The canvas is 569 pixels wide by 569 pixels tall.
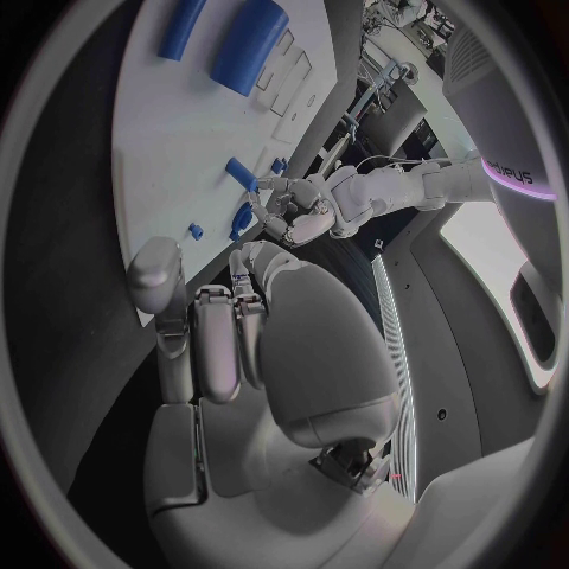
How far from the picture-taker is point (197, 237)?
16.7cm

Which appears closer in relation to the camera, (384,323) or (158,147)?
(158,147)

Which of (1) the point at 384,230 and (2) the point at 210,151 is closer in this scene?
(2) the point at 210,151

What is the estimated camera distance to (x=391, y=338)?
5.021 feet

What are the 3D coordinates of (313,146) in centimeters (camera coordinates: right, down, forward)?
(12.1, -40.2, 49.0)

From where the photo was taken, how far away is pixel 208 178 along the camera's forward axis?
14.4 cm

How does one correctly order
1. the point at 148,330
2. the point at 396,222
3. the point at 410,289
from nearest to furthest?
the point at 148,330 → the point at 410,289 → the point at 396,222

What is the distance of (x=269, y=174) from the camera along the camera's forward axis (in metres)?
0.30

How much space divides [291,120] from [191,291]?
332mm

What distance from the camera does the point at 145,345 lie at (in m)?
0.23

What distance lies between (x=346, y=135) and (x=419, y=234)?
1564mm

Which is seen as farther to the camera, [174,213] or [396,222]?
[396,222]

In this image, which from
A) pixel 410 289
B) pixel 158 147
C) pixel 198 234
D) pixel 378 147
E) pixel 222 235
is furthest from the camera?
pixel 410 289

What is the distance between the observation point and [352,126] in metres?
1.02

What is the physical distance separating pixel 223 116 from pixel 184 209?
3.24 inches

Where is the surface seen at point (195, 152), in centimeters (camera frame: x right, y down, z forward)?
(-7.3, -9.1, 10.8)

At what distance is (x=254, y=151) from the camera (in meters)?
0.20

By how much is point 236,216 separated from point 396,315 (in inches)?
79.90

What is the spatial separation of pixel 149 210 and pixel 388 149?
1554 mm

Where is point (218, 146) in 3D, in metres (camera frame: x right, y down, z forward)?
(-0.061, -0.110, 0.129)

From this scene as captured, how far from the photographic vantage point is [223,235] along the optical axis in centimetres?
31.0

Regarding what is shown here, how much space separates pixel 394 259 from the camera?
211.7cm

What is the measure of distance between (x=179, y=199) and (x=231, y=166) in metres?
0.07
